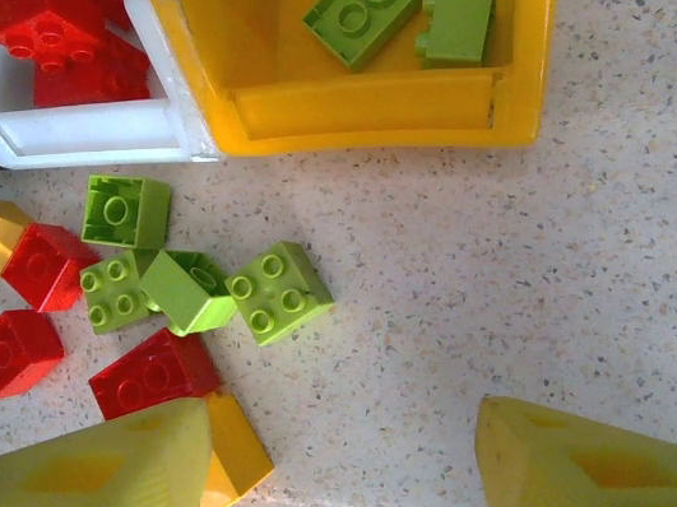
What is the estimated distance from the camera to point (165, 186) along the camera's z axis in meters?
0.233

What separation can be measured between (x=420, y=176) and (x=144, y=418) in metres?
0.152

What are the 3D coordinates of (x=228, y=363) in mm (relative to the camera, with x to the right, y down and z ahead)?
(-50, 50, 228)

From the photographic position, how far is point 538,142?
0.631ft

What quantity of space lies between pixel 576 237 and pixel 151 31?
16.8cm

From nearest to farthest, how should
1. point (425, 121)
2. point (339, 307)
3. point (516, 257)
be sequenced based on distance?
point (425, 121) < point (516, 257) < point (339, 307)

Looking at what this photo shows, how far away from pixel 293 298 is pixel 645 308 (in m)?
0.130

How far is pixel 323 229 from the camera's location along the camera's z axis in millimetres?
217

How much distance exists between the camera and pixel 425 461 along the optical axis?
0.658 ft

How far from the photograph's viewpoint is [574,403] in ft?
0.608

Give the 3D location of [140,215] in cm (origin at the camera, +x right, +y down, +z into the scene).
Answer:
(-8.7, -1.7, 21.9)

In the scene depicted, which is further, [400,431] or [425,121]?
[400,431]

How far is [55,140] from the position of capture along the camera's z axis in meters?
0.216

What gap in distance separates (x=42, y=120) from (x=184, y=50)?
9.0 cm

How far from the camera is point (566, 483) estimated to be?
62 mm

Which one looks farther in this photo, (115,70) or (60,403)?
(60,403)

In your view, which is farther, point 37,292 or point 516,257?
point 37,292

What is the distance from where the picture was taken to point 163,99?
19.2 cm

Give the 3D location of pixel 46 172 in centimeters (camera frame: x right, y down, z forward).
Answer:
(-15.9, -4.4, 26.7)

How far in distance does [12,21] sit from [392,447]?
0.226m

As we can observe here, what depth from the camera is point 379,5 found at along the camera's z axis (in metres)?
0.200

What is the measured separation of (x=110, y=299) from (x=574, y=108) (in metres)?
0.212

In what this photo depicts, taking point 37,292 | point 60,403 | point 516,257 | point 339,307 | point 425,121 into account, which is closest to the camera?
point 425,121
